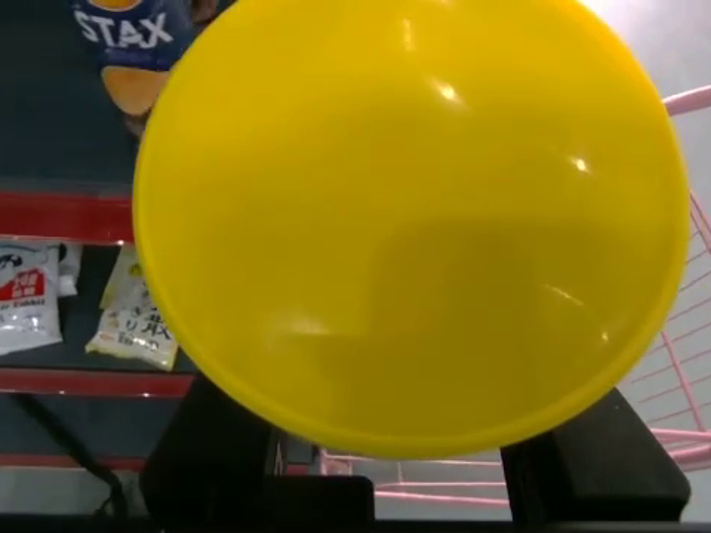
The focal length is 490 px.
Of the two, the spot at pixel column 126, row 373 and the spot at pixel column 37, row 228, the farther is the spot at pixel column 126, row 373.
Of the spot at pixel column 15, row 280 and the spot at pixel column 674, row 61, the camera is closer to the spot at pixel column 15, row 280.
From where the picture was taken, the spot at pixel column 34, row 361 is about twenty-eight inches away.
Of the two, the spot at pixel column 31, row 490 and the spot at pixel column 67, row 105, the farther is the spot at pixel column 31, row 490.
